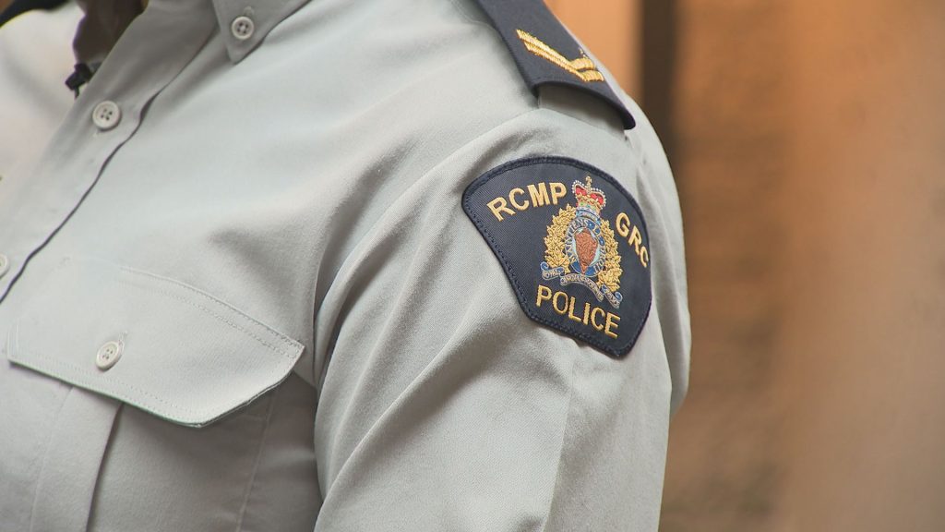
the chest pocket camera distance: 0.637 metres
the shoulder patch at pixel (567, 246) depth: 0.619 metres
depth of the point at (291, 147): 0.659 metres
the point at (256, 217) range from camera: 0.637 metres
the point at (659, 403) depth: 0.659 metres
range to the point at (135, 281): 0.646 metres
